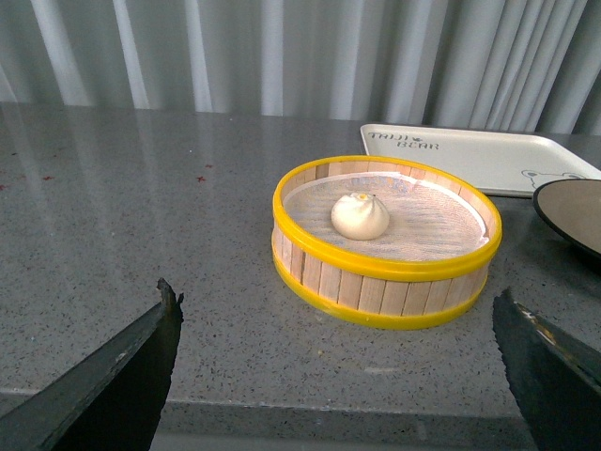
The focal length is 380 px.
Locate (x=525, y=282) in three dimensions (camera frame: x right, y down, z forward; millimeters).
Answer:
(228, 52, 376)

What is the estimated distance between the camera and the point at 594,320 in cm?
33.4

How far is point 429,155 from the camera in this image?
674mm

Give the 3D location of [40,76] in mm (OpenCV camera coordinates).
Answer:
(-553, -330, 791)

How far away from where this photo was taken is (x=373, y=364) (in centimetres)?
28.2

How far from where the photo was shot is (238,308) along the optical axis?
324 mm

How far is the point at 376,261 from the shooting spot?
0.929 feet

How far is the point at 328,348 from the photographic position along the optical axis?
0.293m

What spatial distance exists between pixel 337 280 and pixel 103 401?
24.6 centimetres

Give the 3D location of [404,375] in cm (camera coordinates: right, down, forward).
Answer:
(7.7, 10.6, 27.5)

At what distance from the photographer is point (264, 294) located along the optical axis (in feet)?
1.114

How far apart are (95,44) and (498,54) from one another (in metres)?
0.795

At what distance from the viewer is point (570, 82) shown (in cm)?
75.8

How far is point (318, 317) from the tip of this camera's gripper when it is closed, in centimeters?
22.3

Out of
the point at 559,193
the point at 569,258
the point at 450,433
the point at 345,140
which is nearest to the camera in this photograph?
the point at 450,433

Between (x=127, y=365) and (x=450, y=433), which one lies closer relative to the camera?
(x=127, y=365)

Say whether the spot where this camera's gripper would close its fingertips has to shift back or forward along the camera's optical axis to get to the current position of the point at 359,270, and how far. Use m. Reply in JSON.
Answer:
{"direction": "forward", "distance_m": 0.184}

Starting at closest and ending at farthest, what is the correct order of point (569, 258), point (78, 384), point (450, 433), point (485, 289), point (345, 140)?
point (78, 384) → point (450, 433) → point (485, 289) → point (569, 258) → point (345, 140)

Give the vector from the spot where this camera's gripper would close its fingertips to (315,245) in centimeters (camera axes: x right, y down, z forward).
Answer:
(0.4, -1.0, 19.7)

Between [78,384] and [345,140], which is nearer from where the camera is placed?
[78,384]

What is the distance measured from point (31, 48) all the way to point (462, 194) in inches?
34.47

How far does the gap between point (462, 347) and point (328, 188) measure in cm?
23.0

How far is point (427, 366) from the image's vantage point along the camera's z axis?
0.283 metres

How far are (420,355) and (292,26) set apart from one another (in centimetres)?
65.3

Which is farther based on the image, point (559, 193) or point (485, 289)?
point (559, 193)

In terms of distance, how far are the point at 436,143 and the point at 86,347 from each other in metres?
0.667

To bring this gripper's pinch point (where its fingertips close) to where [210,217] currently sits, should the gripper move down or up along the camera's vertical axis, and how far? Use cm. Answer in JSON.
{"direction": "up", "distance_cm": 3.8}
